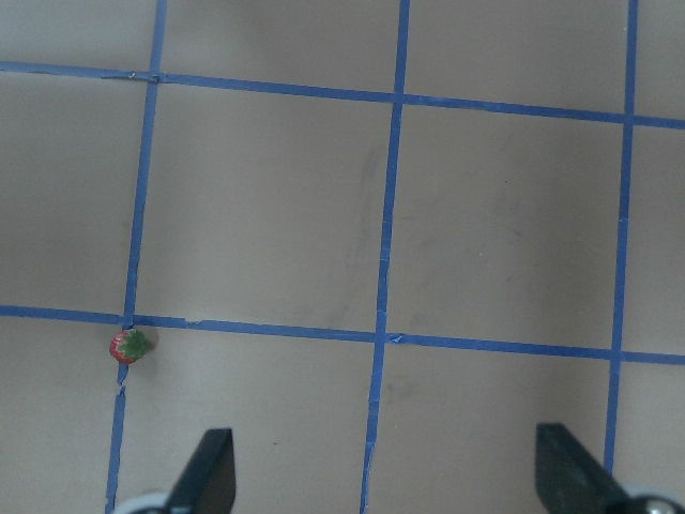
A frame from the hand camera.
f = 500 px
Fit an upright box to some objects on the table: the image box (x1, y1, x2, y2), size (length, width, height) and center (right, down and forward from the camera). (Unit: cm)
1. red strawberry: [109, 329, 151, 364], [2.9, 2.8, 3.0], [-19.6, 8.2, 46.4] cm

